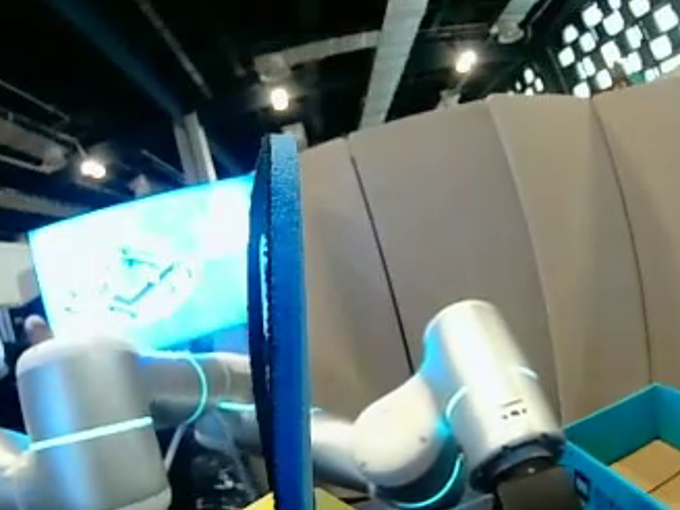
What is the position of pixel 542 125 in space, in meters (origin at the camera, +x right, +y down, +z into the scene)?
(0.961, -0.648, 1.873)

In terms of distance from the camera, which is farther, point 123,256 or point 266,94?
point 266,94

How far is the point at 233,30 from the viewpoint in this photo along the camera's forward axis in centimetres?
529.3

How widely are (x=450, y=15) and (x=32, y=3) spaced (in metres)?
5.48

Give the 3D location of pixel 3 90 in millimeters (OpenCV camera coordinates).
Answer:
(-4264, -2431, 4194)

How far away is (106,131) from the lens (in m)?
5.99

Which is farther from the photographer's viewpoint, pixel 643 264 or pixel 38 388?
pixel 643 264

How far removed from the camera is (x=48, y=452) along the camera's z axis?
269 mm

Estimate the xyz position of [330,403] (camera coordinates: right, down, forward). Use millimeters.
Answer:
(-40, 713, 2024)

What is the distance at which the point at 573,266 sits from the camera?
6.088 ft

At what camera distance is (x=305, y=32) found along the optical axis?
5695 millimetres

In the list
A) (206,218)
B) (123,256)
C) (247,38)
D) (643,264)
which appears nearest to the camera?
(123,256)

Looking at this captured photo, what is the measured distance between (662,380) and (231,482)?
258.4 cm

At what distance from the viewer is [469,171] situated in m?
1.87

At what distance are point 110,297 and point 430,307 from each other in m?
1.37

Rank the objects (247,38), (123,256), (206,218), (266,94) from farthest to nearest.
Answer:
(266,94), (247,38), (206,218), (123,256)

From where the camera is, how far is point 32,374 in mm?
296

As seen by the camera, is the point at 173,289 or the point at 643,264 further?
the point at 643,264

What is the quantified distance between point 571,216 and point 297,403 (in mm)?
2123

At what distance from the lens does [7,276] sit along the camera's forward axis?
276.0 cm

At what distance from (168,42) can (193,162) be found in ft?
6.37

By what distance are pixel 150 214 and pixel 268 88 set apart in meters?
5.35

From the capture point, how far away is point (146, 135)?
6322 millimetres
